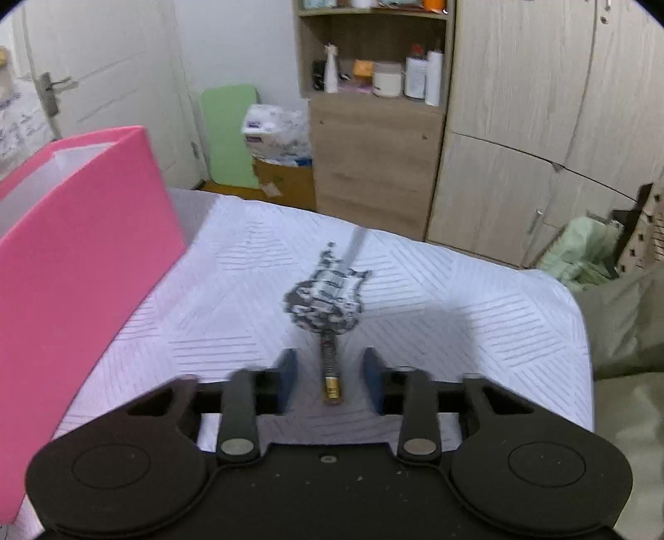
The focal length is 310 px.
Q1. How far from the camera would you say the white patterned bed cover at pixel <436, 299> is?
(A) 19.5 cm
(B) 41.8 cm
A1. (A)

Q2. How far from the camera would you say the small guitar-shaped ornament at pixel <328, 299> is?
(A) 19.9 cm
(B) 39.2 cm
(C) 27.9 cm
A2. (A)

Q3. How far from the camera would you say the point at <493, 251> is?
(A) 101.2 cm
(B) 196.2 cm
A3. (A)

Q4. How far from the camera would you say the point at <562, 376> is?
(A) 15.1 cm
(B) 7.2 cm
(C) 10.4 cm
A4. (A)

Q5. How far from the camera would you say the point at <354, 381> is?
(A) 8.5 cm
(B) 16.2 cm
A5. (B)

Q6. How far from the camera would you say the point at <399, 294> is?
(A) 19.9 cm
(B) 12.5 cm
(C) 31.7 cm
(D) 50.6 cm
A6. (A)

